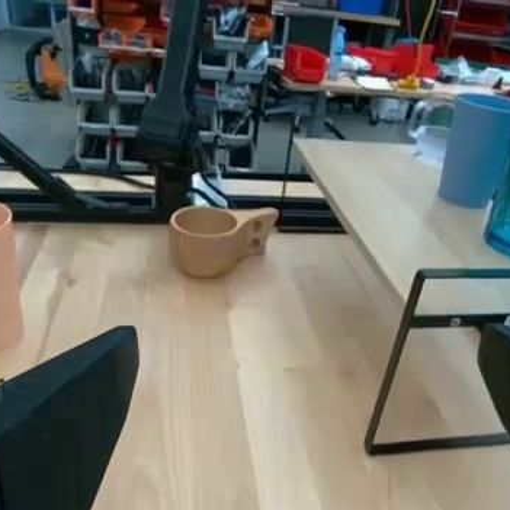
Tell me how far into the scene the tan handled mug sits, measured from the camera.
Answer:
56.4 centimeters
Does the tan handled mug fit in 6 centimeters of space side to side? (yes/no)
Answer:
no
